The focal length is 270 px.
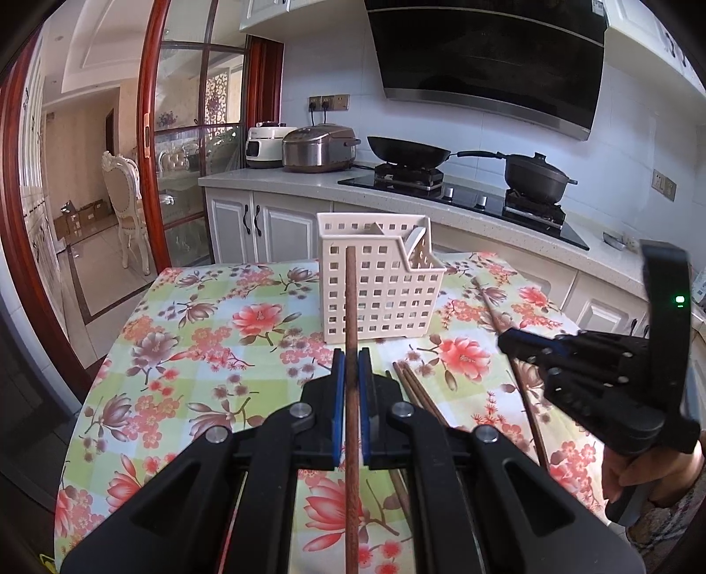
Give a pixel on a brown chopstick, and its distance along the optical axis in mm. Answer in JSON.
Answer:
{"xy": [351, 309], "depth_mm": 149}

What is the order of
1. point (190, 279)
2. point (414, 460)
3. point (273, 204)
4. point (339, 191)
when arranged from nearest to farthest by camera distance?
point (414, 460) → point (190, 279) → point (339, 191) → point (273, 204)

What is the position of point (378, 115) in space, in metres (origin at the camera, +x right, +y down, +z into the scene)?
(0.128, -0.855, 1.131)

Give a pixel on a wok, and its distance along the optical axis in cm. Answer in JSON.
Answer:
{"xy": [405, 149], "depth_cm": 79.1}

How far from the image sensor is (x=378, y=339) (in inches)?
14.18

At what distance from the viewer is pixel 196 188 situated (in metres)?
1.253

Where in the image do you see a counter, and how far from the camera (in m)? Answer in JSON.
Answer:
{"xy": [273, 183], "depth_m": 0.883}

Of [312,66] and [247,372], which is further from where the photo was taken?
[312,66]

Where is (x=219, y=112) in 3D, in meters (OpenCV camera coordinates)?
(-0.754, -1.009, 1.173)

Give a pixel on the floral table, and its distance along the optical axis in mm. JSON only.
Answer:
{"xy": [197, 344], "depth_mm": 322}

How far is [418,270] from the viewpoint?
30.1cm

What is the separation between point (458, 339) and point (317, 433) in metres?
0.340

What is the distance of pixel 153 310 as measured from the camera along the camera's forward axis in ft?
1.218

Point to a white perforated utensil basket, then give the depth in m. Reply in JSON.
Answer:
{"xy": [380, 281], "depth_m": 0.306}

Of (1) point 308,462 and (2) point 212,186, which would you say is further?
(2) point 212,186

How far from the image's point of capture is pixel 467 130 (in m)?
0.974

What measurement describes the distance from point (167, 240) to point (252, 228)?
0.574 metres

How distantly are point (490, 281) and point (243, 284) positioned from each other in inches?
19.18

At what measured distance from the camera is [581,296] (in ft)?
1.763

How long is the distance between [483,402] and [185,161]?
61.58 inches

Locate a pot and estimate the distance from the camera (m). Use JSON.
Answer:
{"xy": [537, 177], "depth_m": 0.633}

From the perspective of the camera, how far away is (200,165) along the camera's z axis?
1.223 metres

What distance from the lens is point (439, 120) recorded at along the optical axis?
39.79 inches
